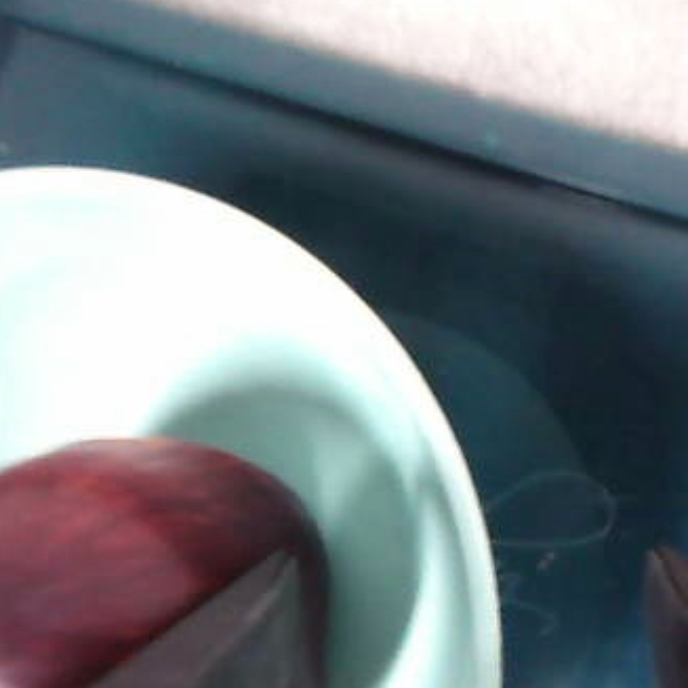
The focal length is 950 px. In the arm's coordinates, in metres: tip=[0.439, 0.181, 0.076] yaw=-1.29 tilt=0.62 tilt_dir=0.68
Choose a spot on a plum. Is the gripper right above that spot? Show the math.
Plum: at (74, 588)
Going straight down, the gripper lands at: (476, 582)
Error right in the picture: about -0.043 m
Error up in the picture: about -0.001 m
Picture right, in the arm's axes = (cos(yaw), sin(yaw)) = (cos(-1.29), sin(-1.29)) = (0.277, -0.961)
Picture up, in the arm's axes = (-sin(yaw), cos(yaw)) = (0.961, 0.277)
Move = error right * picture right + error up * picture up = -0.043 * (0.277, -0.961) + (-0.001) * (0.961, 0.277) = (-0.013, 0.041) m
Goal = tip + move = (0.439, 0.181) + (-0.013, 0.041) = (0.426, 0.222) m
Length of the move = sqrt((-0.013)^2 + 0.041^2) = 0.043 m
Lined up (within 0.02 m)? 0.043 >= 0.02, so no
